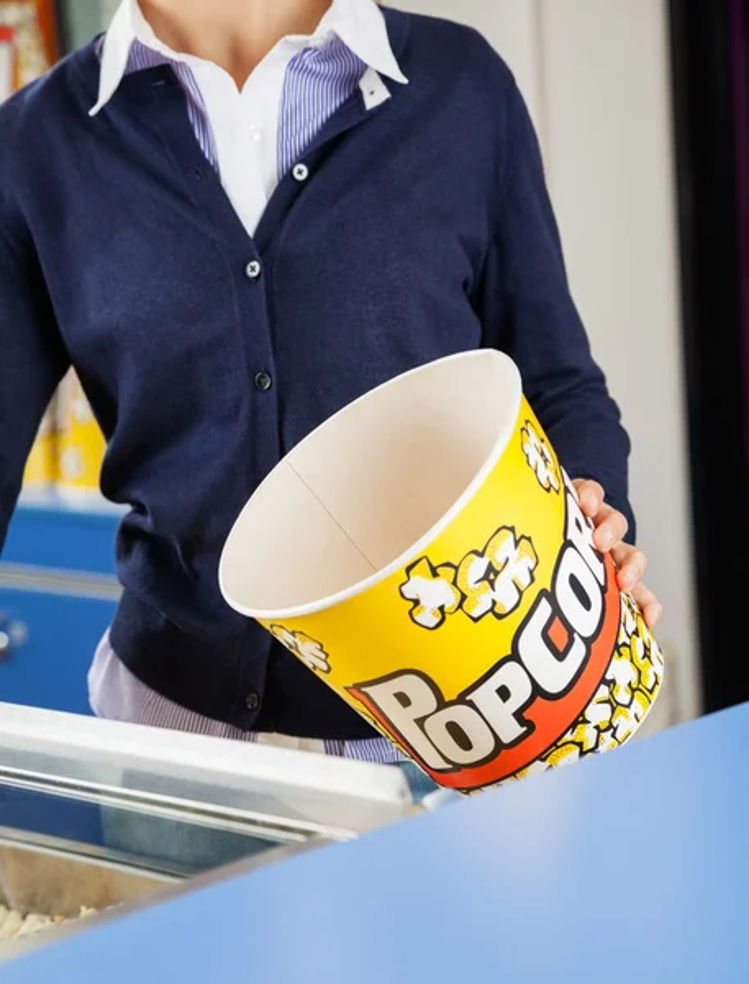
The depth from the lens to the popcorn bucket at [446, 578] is 1130 mm.
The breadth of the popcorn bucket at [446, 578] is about 240 mm.
